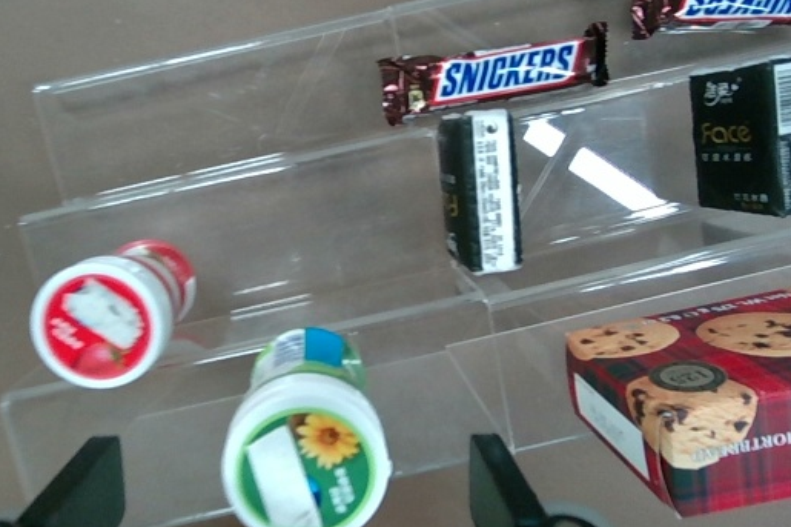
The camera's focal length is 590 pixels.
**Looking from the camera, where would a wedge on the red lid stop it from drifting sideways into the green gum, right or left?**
right

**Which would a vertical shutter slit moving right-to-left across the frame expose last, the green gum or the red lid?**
the red lid

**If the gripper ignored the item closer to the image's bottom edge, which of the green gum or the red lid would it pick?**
the red lid

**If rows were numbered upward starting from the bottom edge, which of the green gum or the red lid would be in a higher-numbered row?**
the red lid

